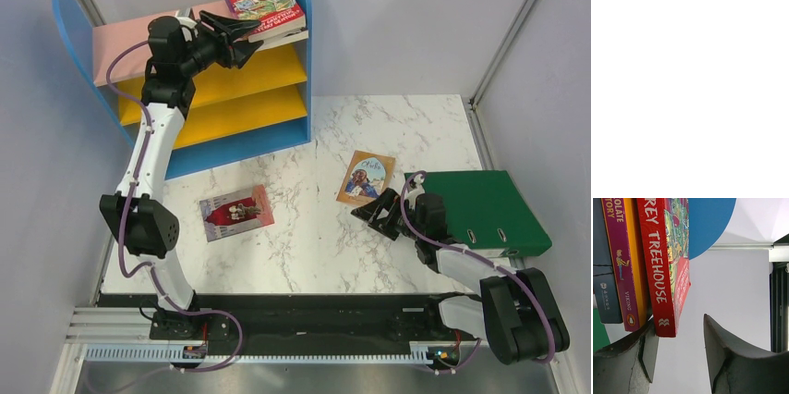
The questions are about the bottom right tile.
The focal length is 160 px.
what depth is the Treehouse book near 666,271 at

Around 99 millimetres

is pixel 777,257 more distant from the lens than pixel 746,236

Yes

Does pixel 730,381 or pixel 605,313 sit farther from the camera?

Pixel 605,313

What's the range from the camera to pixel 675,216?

Around 122 millimetres

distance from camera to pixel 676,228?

Around 124 millimetres

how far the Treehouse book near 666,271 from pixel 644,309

Around 35 millimetres

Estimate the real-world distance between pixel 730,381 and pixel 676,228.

Around 108 millimetres

